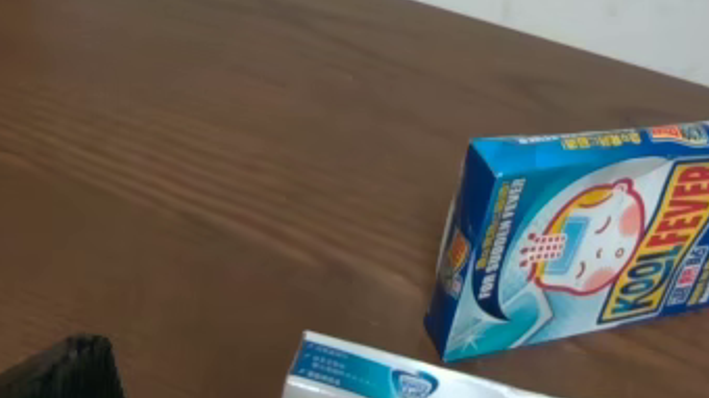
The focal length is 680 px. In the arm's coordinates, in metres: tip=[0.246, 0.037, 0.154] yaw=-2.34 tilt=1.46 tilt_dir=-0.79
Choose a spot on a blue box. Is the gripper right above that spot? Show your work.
Blue box: pixel (607, 219)
Going straight down, the gripper lands: below the image
Gap right in the image ≈ 0.102 m
Gap up in the image ≈ 0.163 m
Image right, in the arm's axes = (cos(yaw), sin(yaw)) = (cos(-2.34), sin(-2.34)) = (-0.696, -0.718)
Image up, in the arm's axes = (-sin(yaw), cos(yaw)) = (0.718, -0.696)
Move = gap right × image right + gap up × image up = 0.102 × (-0.696, -0.718) + 0.163 × (0.718, -0.696) = (0.046, -0.187) m
New position = tip + move = (0.246, 0.037) + (0.046, -0.187) = (0.292, -0.150) m
Distance to move = √(0.046² + (-0.187)²) = 0.193 m
Lined up (within 0.02 m)? 0.193 ≥ 0.02, so no
